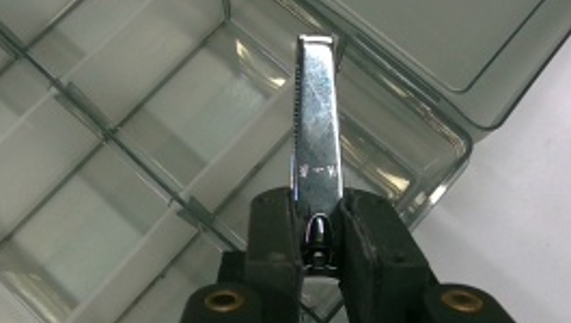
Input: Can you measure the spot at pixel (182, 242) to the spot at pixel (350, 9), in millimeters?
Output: 105 mm
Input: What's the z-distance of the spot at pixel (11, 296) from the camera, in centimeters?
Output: 15.3 cm
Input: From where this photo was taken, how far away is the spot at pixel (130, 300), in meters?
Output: 0.146 m
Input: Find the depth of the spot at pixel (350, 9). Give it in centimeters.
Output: 17.9 cm
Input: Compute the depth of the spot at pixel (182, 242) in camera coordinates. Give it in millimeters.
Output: 150 mm
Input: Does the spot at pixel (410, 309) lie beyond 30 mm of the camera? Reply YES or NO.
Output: YES
